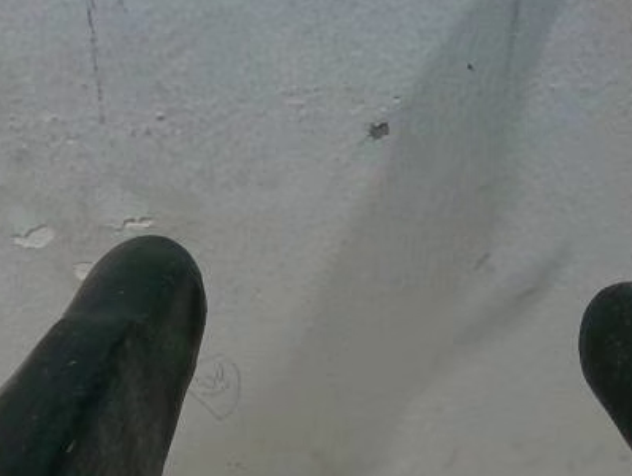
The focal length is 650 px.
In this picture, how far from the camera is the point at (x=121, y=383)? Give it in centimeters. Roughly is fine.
7
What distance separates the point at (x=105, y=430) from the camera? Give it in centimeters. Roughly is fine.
7
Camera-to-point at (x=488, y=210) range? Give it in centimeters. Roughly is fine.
27
